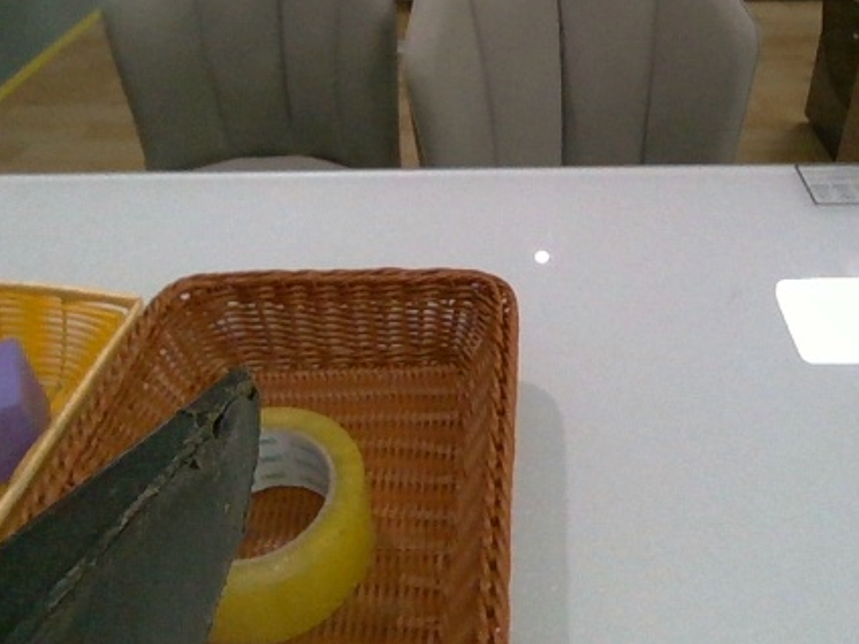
Using the gripper's own axes, the move from the fingertips to the tape is 12 centimeters to the left, 27 centimeters down and 16 centimeters forward.
